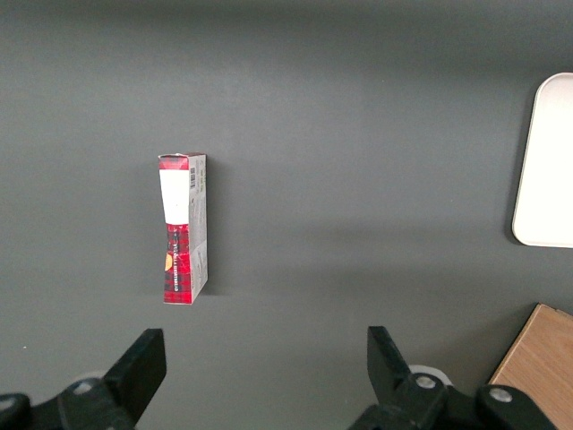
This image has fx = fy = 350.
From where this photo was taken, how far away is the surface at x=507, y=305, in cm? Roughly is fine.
58 cm.
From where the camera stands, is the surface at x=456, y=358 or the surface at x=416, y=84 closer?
The surface at x=416, y=84.
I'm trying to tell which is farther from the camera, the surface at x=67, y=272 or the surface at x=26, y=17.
The surface at x=67, y=272.
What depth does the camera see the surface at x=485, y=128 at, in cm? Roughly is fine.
52 cm.
